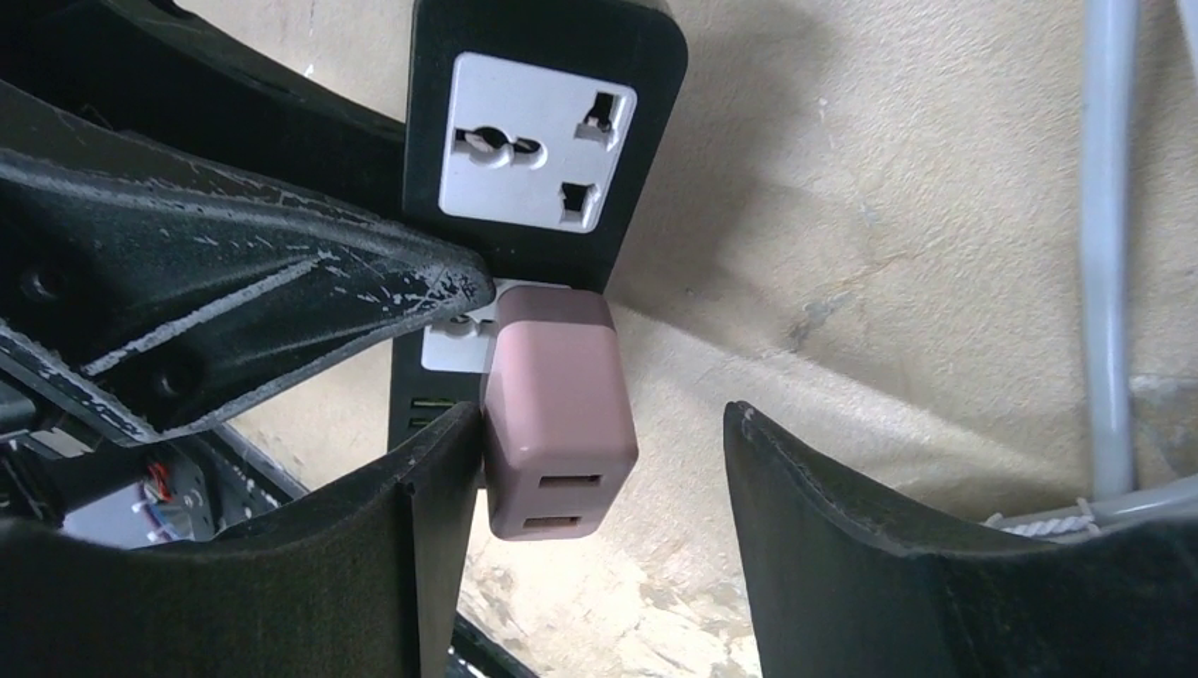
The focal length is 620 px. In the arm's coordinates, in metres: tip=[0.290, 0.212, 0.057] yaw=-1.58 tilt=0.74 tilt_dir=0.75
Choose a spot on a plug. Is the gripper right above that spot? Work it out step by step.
Plug: at (560, 465)
Where the gripper would land: (603, 411)
Offset right in the image ≈ 0.010 m (as if seen from straight overhead; perspective puts the point's pixel left of the landing spot)
Offset up in the image ≈ 0.004 m
Image right, in the arm's axes = (cos(yaw), sin(yaw)) = (cos(-1.58), sin(-1.58)) = (-0.009, -1.000)
Image up, in the arm's axes = (-sin(yaw), cos(yaw)) = (1.000, -0.009)
Move = offset right * image right + offset up * image up = 0.010 * (-0.009, -1.000) + 0.004 * (1.000, -0.009) = (0.004, -0.010) m
Goal = tip + move = (0.290, 0.212) + (0.004, -0.010) = (0.294, 0.202) m
Length of the move = sqrt(0.004^2 + (-0.010)^2) = 0.011 m
Lined up (within 0.02 m)? 0.011 < 0.02, so yes
